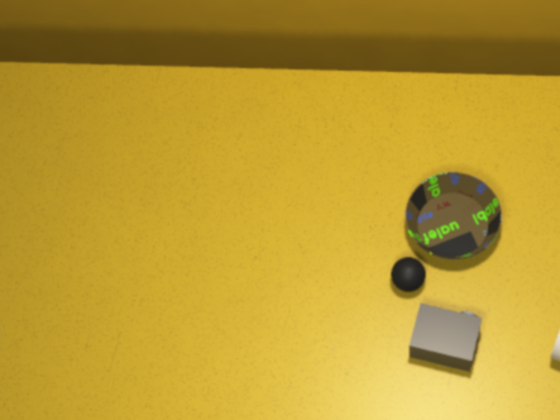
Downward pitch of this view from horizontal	63 deg
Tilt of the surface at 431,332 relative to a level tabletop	0 deg
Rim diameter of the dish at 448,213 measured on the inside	108 millimetres
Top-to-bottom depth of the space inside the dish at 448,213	26 millimetres
